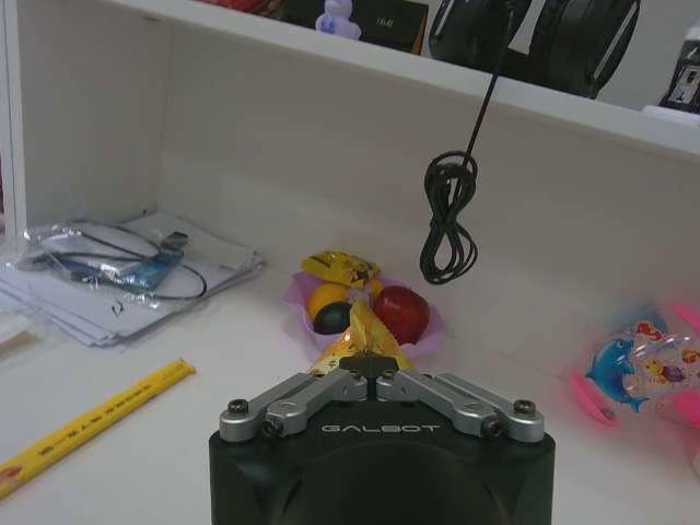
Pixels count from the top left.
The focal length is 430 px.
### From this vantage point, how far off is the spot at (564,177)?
55.6 cm.

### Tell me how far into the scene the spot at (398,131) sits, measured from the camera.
60.5 cm.

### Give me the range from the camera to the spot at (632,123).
31.5 cm.

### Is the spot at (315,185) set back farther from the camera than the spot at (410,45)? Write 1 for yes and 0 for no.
1

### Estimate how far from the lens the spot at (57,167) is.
56.4 cm.

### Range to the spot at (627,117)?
31.4 cm.

